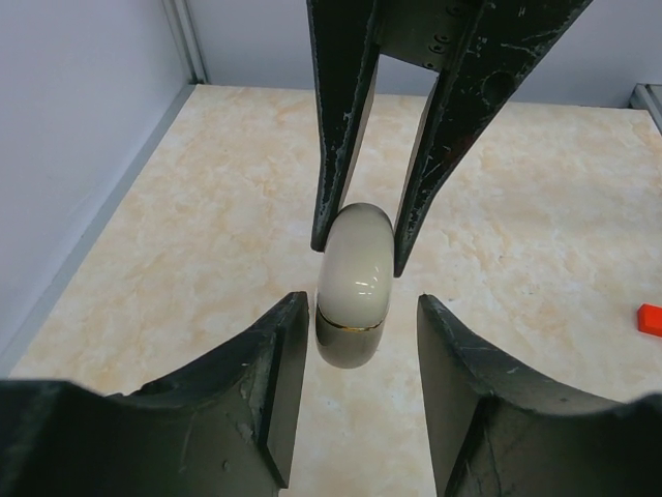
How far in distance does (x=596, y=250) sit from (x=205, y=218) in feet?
1.474

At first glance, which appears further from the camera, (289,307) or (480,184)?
(480,184)

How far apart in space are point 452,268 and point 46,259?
0.443m

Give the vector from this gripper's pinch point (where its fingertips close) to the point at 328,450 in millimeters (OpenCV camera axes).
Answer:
(-11, 144, 212)

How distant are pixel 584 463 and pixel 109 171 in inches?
25.61

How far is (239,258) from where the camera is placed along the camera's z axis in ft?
1.629

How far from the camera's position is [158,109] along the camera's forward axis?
701 millimetres

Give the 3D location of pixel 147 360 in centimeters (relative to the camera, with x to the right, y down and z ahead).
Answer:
(-16.9, 10.4, 42.3)

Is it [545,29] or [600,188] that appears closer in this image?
[545,29]

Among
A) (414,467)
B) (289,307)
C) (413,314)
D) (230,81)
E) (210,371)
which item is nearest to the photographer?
(210,371)

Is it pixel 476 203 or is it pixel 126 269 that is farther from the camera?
pixel 476 203

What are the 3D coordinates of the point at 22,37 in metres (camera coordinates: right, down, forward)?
(-0.306, -0.209, 0.459)

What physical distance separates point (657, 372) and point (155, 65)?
29.35 inches

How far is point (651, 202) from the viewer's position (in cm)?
51.8

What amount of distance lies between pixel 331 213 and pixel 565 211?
462mm

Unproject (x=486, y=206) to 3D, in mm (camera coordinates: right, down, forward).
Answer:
(188, -51, 530)

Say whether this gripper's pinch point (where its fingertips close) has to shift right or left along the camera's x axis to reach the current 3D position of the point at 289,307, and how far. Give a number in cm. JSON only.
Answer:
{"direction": "left", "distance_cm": 2.1}

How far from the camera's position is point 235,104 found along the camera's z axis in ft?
2.286

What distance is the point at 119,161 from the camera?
0.617 metres

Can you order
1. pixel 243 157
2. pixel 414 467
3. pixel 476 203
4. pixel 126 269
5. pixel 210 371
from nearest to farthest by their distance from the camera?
pixel 210 371, pixel 414 467, pixel 126 269, pixel 476 203, pixel 243 157

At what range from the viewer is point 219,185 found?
57.5 cm

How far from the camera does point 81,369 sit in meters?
0.422

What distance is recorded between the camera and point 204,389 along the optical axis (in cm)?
7.3

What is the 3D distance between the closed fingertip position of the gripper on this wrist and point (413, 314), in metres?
0.303

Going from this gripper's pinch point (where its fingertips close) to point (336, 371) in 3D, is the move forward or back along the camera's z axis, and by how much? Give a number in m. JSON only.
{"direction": "forward", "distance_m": 0.256}

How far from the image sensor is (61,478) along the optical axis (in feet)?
0.119

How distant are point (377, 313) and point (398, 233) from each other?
0.103ft
